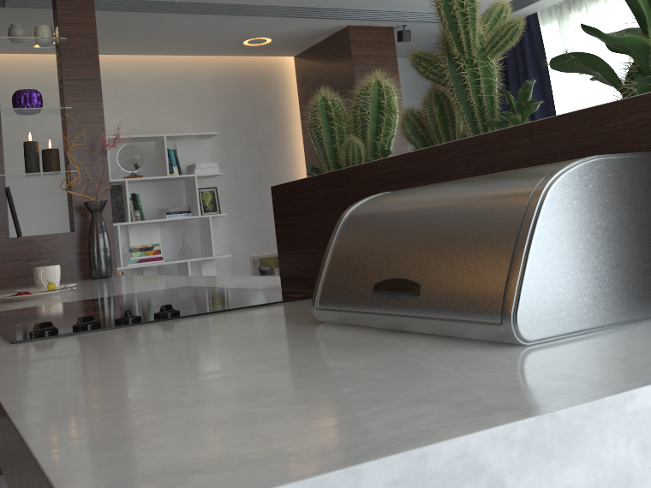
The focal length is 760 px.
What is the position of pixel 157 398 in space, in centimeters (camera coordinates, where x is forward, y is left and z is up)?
(55, 12, -11)

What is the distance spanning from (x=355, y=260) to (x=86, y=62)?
9.67 ft

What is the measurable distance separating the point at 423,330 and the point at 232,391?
0.23m

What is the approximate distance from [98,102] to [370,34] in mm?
3402

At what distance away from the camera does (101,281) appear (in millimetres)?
2999

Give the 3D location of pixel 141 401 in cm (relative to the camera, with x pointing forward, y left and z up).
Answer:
(55, 13, -11)

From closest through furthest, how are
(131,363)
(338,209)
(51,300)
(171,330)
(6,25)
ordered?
(131,363)
(171,330)
(338,209)
(51,300)
(6,25)

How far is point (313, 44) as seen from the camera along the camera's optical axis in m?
6.72

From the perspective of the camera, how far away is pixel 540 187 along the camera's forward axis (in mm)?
631

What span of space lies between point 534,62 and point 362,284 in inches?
251

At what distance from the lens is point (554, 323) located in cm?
62

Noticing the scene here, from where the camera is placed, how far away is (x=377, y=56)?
6339 mm

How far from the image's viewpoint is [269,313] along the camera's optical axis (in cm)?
106

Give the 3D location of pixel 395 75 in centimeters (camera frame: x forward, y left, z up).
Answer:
(642, -60, 144)

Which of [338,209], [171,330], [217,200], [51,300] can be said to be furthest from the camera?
[217,200]

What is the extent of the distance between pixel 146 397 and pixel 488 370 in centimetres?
24

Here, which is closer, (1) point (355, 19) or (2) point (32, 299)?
(2) point (32, 299)

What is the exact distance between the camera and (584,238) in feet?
2.10

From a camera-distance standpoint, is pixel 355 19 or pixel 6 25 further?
pixel 355 19

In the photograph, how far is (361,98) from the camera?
137 centimetres

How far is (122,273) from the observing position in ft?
20.3

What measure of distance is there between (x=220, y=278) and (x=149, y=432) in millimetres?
1748

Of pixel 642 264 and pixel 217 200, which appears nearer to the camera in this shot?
pixel 642 264
